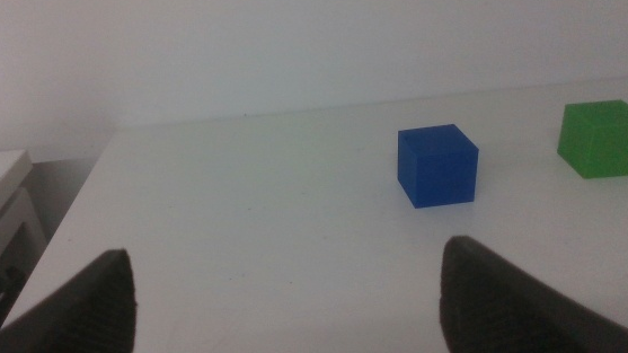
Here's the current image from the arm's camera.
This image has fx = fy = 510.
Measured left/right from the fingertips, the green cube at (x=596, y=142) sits 274 mm right.
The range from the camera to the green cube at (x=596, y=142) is 442 mm.
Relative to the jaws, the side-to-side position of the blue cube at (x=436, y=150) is 130 mm right.
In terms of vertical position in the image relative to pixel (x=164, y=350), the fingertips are further up.
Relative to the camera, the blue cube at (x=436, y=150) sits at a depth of 422 mm.
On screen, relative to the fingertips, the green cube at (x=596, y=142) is higher.
